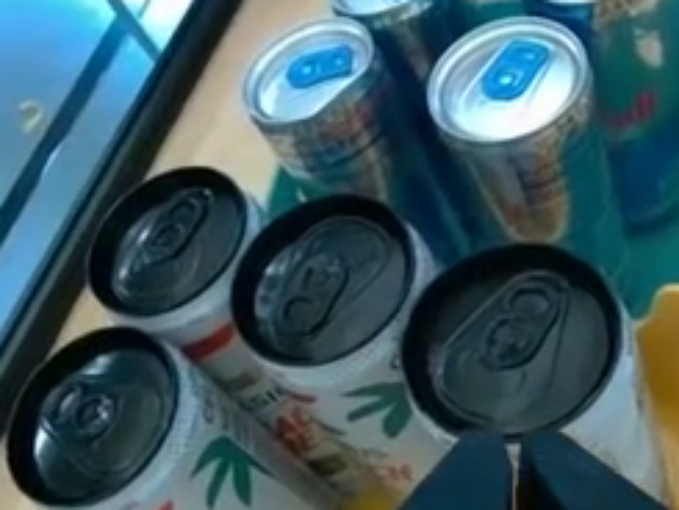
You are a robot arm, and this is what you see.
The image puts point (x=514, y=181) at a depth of 28.8 cm.
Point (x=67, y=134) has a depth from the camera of 211.8 cm.
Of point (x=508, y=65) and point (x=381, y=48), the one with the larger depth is point (x=381, y=48).
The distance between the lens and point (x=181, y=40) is 58.8 cm.
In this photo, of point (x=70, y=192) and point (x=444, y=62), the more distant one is point (x=70, y=192).
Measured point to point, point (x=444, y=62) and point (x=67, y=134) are 194.4 cm apart.
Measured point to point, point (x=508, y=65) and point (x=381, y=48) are 6.3 cm apart.
